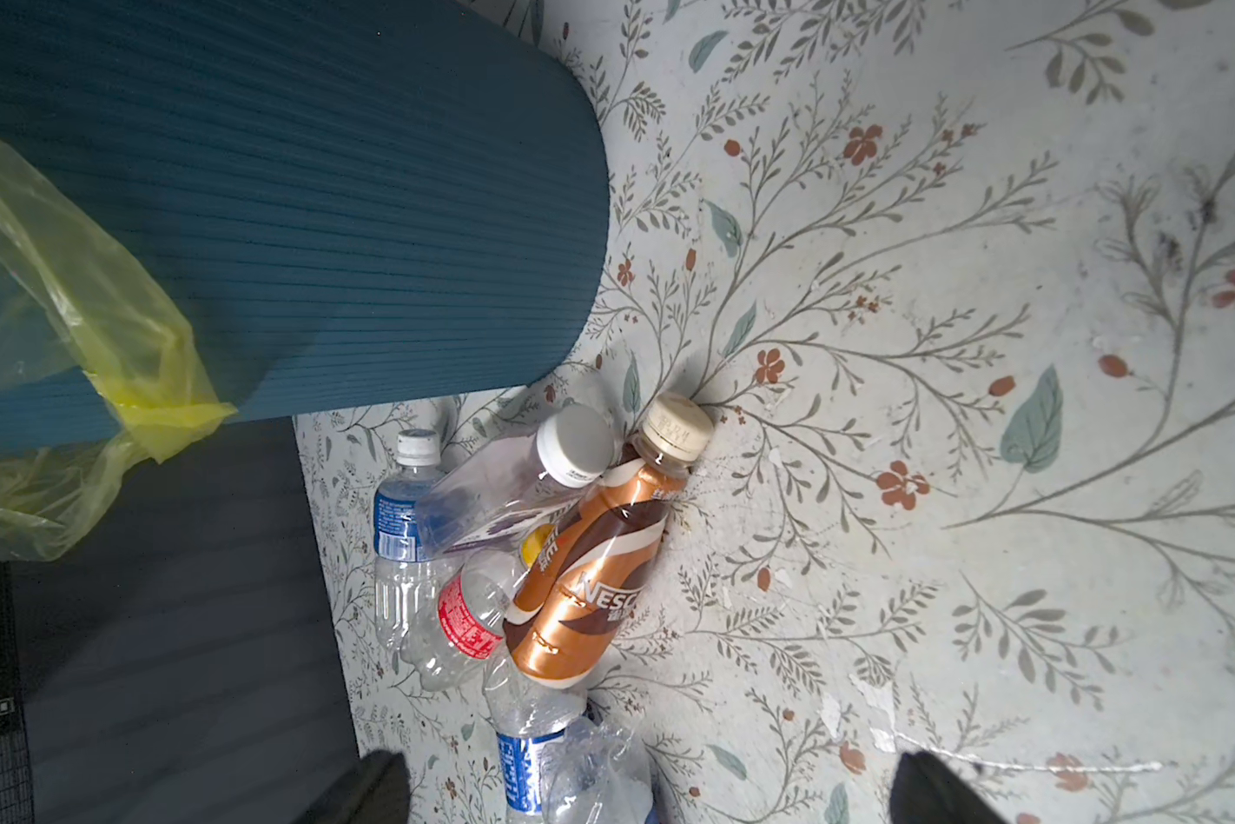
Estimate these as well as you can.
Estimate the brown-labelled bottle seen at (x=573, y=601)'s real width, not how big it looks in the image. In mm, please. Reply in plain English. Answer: The physical width of the brown-labelled bottle seen at (x=573, y=601) comes out to 50mm.
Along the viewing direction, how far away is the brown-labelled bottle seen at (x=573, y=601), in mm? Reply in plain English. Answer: In camera coordinates, the brown-labelled bottle seen at (x=573, y=601) has a depth of 298mm.
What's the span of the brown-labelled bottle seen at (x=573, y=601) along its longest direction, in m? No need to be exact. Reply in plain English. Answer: In the real world, the longest dimension of the brown-labelled bottle seen at (x=573, y=601) is about 0.16m.
